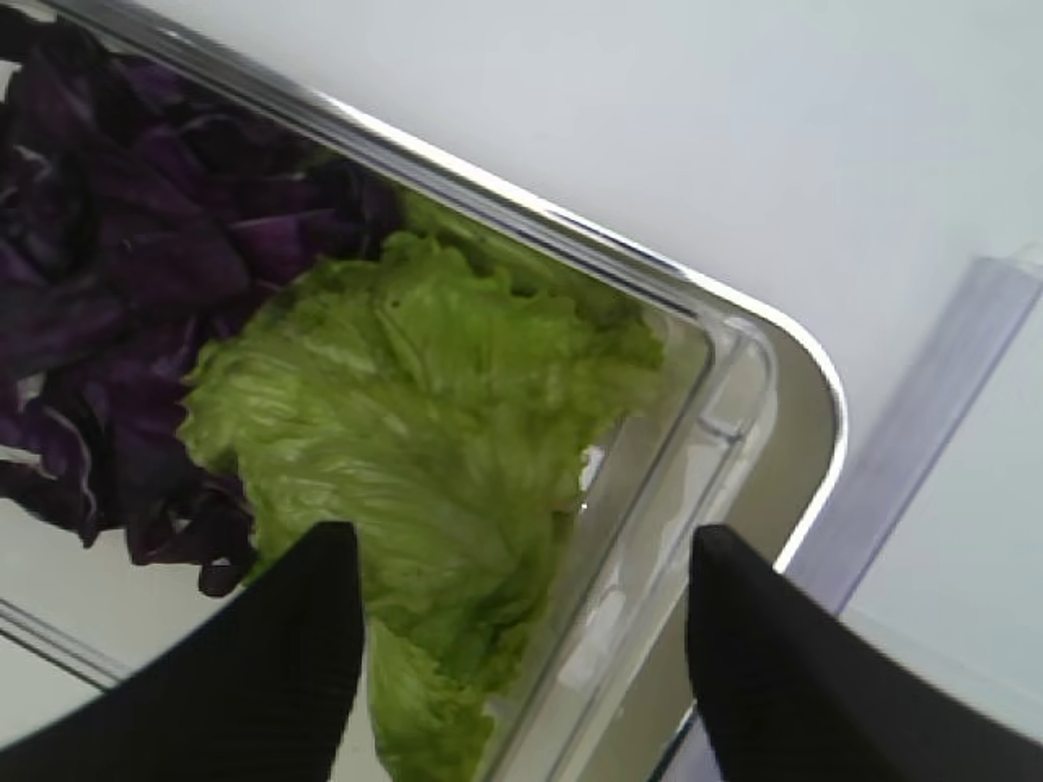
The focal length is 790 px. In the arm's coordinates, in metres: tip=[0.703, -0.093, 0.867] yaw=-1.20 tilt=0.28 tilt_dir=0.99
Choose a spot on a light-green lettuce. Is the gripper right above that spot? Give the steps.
Light-green lettuce: pixel (426, 442)
Spot straight below the gripper: (561, 446)
Offset right in the image ~ -0.029 m
Offset up in the image ~ 0.000 m
Image right, in the arm's axes = (cos(yaw), sin(yaw)) = (cos(-1.20), sin(-1.20)) = (0.362, -0.932)
Image up, in the arm's axes = (-sin(yaw), cos(yaw)) = (0.932, 0.362)
Move = offset right * image right + offset up * image up = -0.029 * (0.362, -0.932) + 0.000 * (0.932, 0.362) = (-0.010, 0.027) m
Target = tip + move = (0.703, -0.093) + (-0.010, 0.027) = (0.693, -0.066) m
Distance to move = sqrt((-0.010)**2 + 0.027**2) = 0.029 m
Lined up (within 0.02 m)? 0.029 >= 0.02, so no
